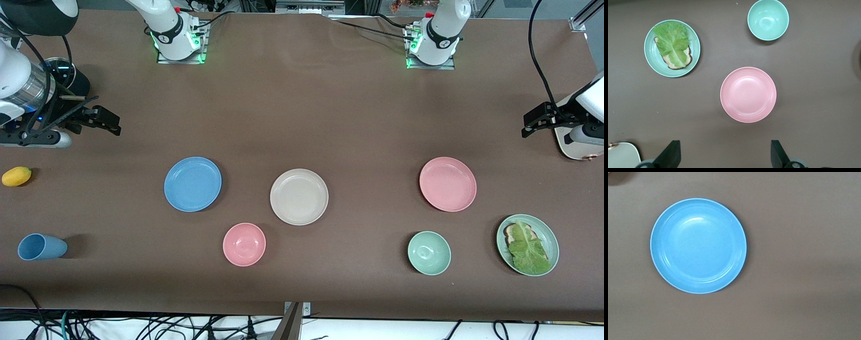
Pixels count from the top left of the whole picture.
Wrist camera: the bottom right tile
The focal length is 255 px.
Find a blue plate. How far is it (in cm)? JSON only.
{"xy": [698, 245], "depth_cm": 53.8}
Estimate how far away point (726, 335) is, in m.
0.57
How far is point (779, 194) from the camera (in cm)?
52.3
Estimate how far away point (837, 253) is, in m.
0.54
